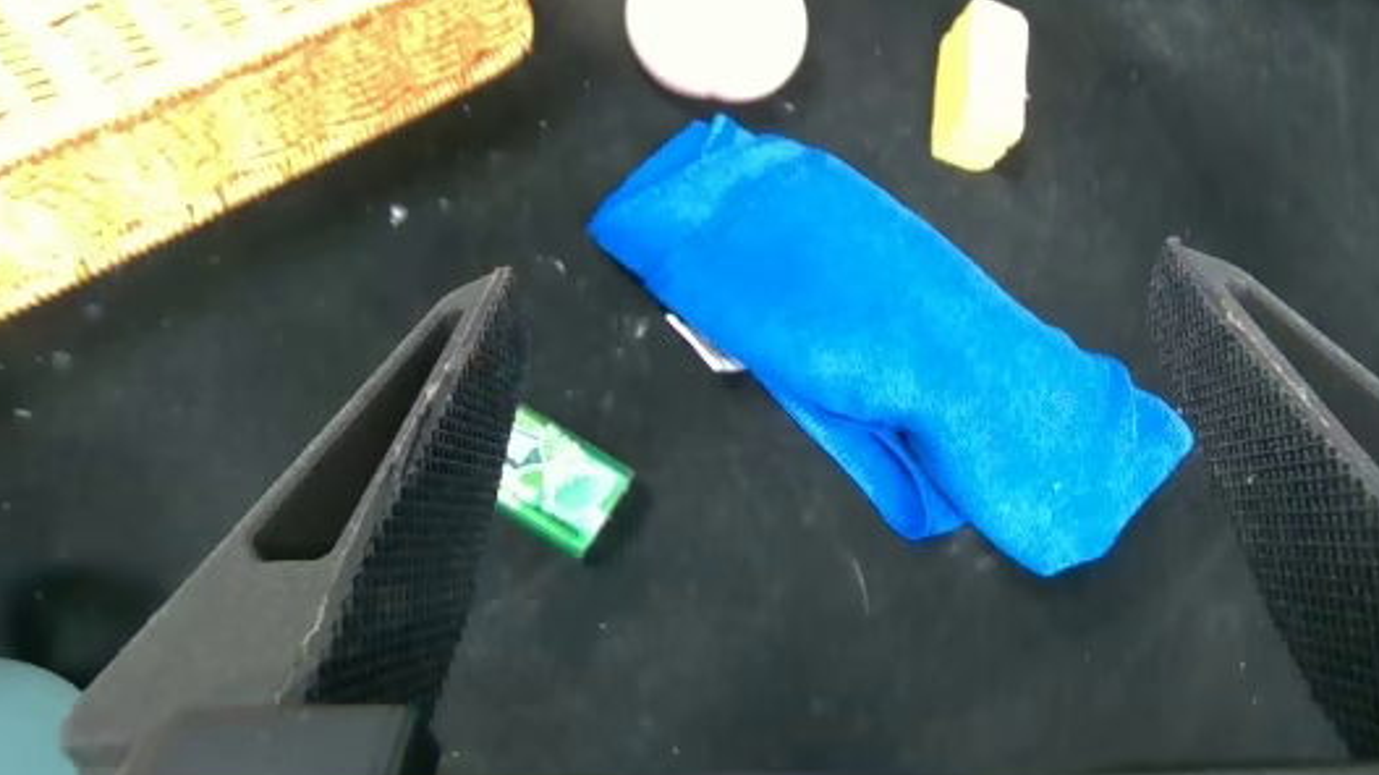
- Checking: how far is the green pack at (563, 483) from the rolled blue towel at (893, 344)?
- 11.0 centimetres.
- How wide is the rolled blue towel, for grasping purposes?
- 8.2 centimetres.
- What would the rolled blue towel measure tip to tip?
- 19.9 centimetres.
